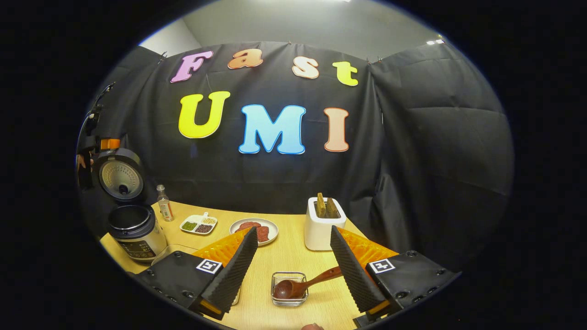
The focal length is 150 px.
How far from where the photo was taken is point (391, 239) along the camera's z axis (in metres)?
0.630

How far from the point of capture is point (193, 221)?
541mm

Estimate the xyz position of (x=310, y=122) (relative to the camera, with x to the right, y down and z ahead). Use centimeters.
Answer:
(9.8, -31.8, 85.7)

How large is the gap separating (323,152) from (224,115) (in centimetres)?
65.6

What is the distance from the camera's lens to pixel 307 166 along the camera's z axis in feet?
2.882

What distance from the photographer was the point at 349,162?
0.940 m

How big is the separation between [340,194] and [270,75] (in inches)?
40.13

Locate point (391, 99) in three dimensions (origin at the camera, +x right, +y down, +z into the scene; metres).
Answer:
(0.679, -0.546, 0.751)

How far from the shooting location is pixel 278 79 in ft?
2.596

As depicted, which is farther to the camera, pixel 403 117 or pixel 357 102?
pixel 357 102

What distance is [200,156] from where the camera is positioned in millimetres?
742

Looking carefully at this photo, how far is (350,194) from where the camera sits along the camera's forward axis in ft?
3.154

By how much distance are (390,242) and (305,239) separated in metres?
0.580

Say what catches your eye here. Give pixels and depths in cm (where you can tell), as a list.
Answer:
- small bottle (164, 208)
- white chopstick holder (322, 223): 41.6 cm
- small clear square dish (289, 302)
- wooden tabletop (284, 261): 39.1 cm

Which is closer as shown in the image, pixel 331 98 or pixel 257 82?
pixel 257 82

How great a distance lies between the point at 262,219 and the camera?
2.058 feet

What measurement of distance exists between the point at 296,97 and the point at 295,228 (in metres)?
0.842

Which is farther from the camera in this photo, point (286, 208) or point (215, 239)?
point (286, 208)
